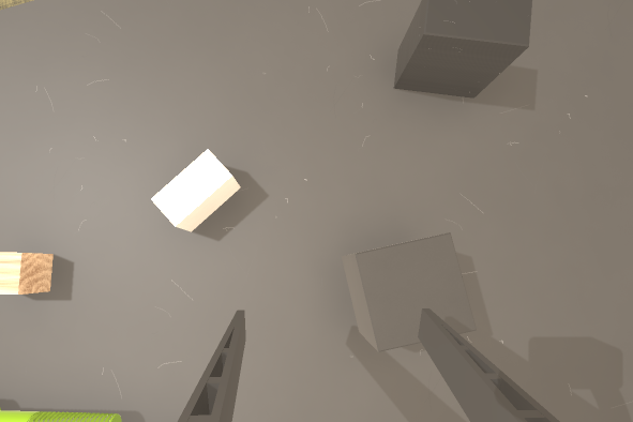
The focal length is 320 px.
From the end effector fingertips to the cube at pixel (14, 273) it is 9 inches.
The hand is nearer to either the block at pixel (196, 192) or the box at pixel (462, 41), and that one is the block.
As shown by the wrist cam, the gripper reaches the surface at (76, 103) in aim by moving up.
Compared with the jaws, the surface at (283, 268) is off to the left.
The side of the gripper that the surface at (76, 103) is on is the left.
